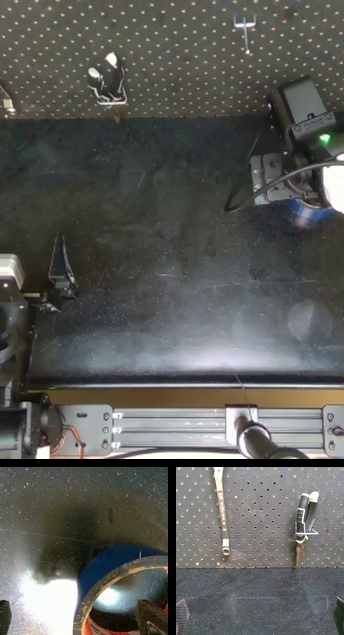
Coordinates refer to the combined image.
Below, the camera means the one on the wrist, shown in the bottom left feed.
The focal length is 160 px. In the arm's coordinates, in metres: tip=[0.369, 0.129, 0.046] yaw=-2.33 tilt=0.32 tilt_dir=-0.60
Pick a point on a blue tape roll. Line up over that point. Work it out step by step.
Blue tape roll: at (112, 565)
Where the gripper would land: (73, 602)
Error right in the image ≈ 0.021 m
Error up in the image ≈ 0.026 m
Image right, in the arm's axes = (cos(yaw), sin(yaw)) = (cos(-2.33), sin(-2.33)) = (-0.688, -0.725)
Image up, in the arm's axes = (-sin(yaw), cos(yaw)) = (0.725, -0.688)
Move = error right * image right + error up * image up = 0.021 * (-0.688, -0.725) + 0.026 * (0.725, -0.688) = (0.004, -0.033) m
Goal = tip + move = (0.369, 0.129) + (0.004, -0.033) = (0.373, 0.096) m
Length of the move = sqrt(0.004^2 + (-0.033)^2) = 0.033 m
Already lined up (within 0.02 m)? 0.033 >= 0.02, so no
